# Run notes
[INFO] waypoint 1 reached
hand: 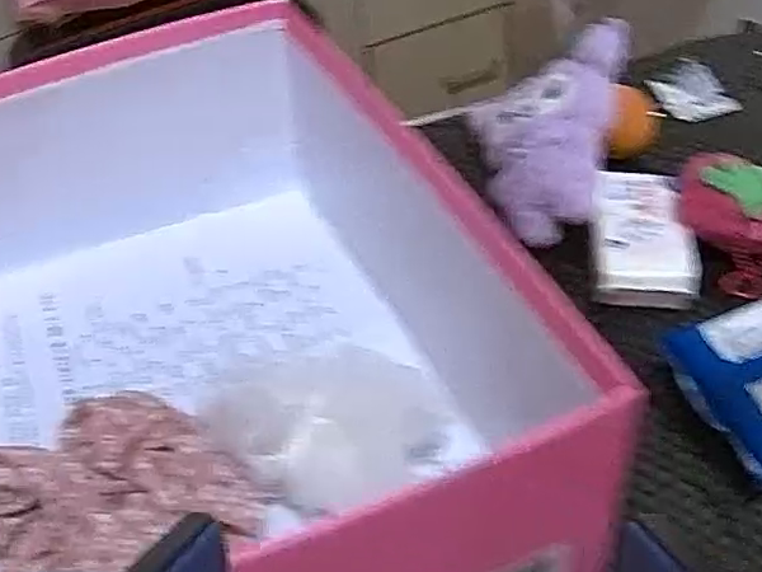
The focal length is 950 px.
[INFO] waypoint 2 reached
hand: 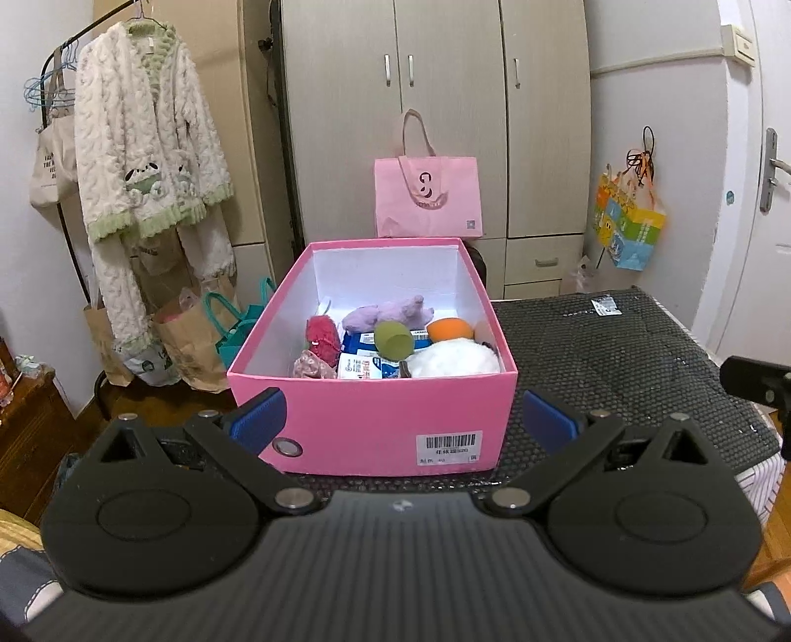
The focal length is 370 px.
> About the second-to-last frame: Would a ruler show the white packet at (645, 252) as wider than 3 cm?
yep
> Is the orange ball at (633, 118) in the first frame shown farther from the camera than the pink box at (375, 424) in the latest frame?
yep
